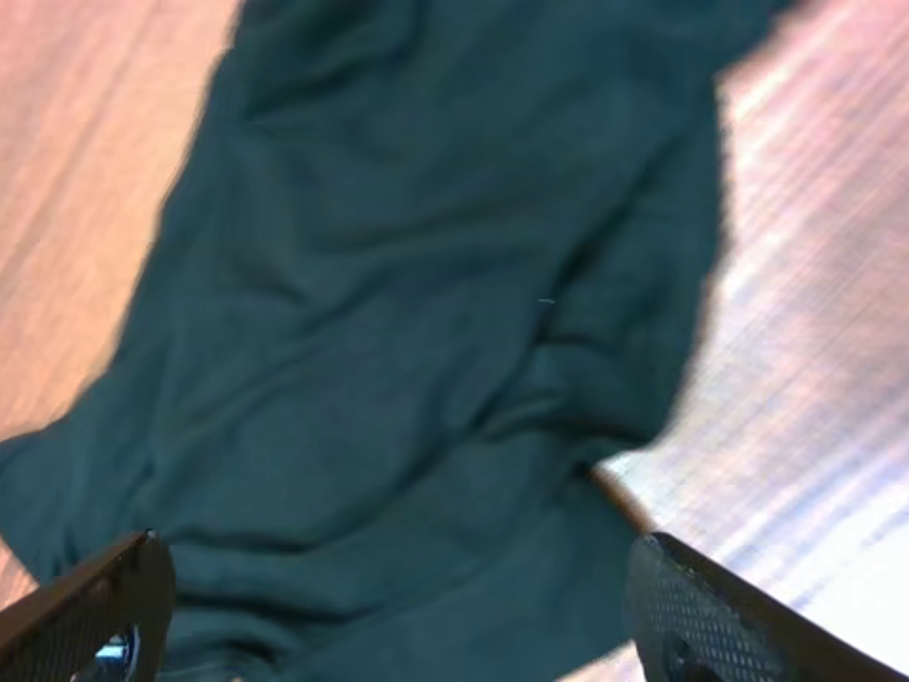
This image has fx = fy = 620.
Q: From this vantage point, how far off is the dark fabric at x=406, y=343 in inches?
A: 10.7 inches
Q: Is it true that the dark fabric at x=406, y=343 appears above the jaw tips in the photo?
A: yes
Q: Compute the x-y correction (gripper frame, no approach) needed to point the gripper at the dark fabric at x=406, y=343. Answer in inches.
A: right: 0.1 inches; down: 1.7 inches
